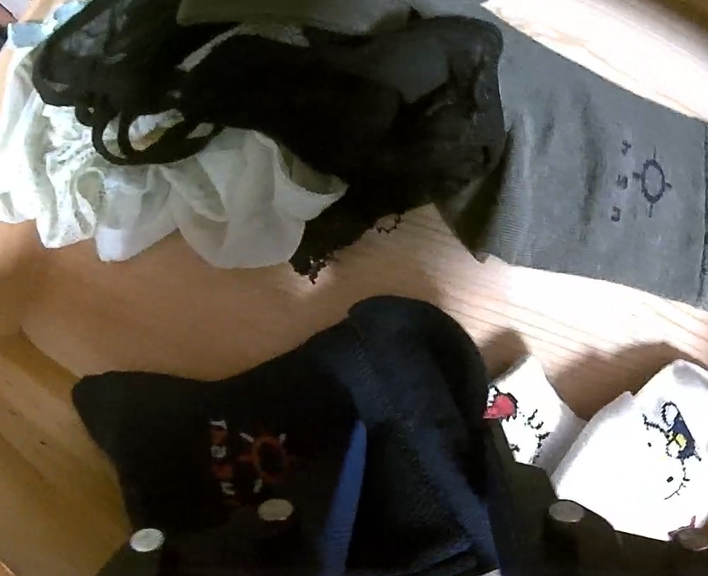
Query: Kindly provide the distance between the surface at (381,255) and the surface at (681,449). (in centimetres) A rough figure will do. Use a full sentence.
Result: From the surface at (381,255) to the surface at (681,449) it is 13 centimetres.
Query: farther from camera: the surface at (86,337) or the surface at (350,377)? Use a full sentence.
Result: Of the two, the surface at (86,337) and the surface at (350,377), the farther is the surface at (86,337).
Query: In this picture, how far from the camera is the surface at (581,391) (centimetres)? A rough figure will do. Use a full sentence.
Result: The z-distance from the camera to the surface at (581,391) is 14 centimetres.
